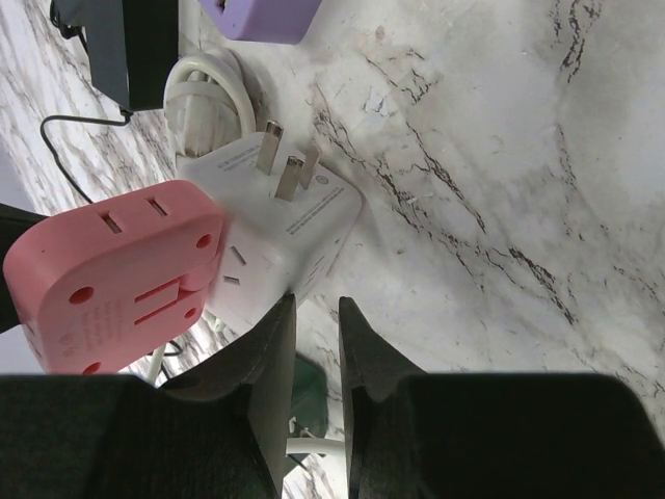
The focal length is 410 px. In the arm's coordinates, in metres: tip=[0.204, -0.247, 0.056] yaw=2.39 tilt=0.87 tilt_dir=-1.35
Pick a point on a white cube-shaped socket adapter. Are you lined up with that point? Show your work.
White cube-shaped socket adapter: pixel (283, 243)
Going straight down, the gripper lands at: (387, 270)
Gap right in the image: about -0.004 m
Gap up in the image: about 0.026 m
Image right, in the arm's axes = (cos(yaw), sin(yaw)) = (cos(2.39), sin(2.39)) = (-0.731, 0.683)
Image up, in the arm's axes = (-sin(yaw), cos(yaw)) = (-0.683, -0.731)
Move = gap right * image right + gap up * image up = -0.004 * (-0.731, 0.683) + 0.026 * (-0.683, -0.731) = (-0.015, -0.022) m
Target = tip + move = (0.204, -0.247) + (-0.015, -0.022) = (0.189, -0.269) m
Length of the move = sqrt((-0.015)^2 + (-0.022)^2) = 0.027 m
Lined up (within 0.02 m)? 0.027 >= 0.02, so no
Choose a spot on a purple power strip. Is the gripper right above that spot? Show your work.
Purple power strip: pixel (271, 21)
Going straight down, the gripper lands at: (387, 270)
Gap right in the image: about -0.041 m
Gap up in the image: about 0.095 m
Image right, in the arm's axes = (cos(yaw), sin(yaw)) = (cos(2.39), sin(2.39)) = (-0.731, 0.683)
Image up, in the arm's axes = (-sin(yaw), cos(yaw)) = (-0.683, -0.731)
Move = gap right * image right + gap up * image up = -0.041 * (-0.731, 0.683) + 0.095 * (-0.683, -0.731) = (-0.035, -0.097) m
Target = tip + move = (0.204, -0.247) + (-0.035, -0.097) = (0.169, -0.344) m
Length of the move = sqrt((-0.035)^2 + (-0.097)^2) = 0.103 m
Lined up (within 0.02 m)? 0.103 >= 0.02, so no
